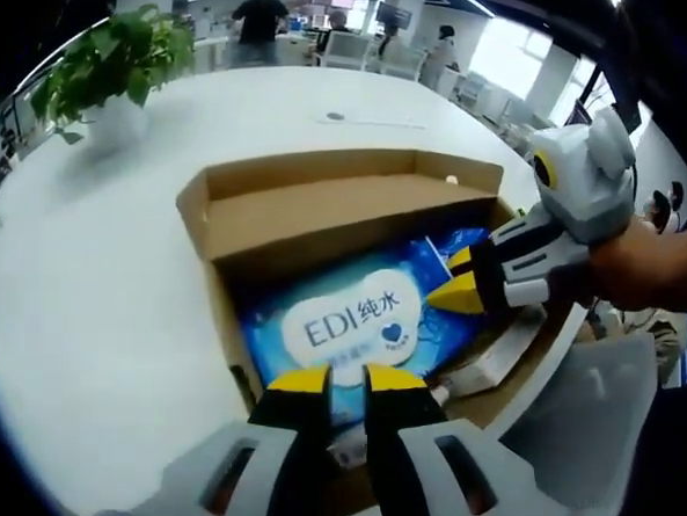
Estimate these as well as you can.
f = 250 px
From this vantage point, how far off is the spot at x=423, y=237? The camera is separated from the spot at x=423, y=237 by 21 cm.
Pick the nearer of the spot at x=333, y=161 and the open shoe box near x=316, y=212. Of the spot at x=333, y=161 and the open shoe box near x=316, y=212, the shallower in depth is the open shoe box near x=316, y=212.
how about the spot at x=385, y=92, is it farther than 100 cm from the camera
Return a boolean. false
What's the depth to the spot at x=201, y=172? The scene depth at the spot at x=201, y=172 is 21 cm.
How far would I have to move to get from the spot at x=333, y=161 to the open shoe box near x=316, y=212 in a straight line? The distance from the spot at x=333, y=161 to the open shoe box near x=316, y=212 is 14 cm.
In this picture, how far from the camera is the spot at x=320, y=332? From the viewpoint of this photo, the spot at x=320, y=332 is 17 cm away.
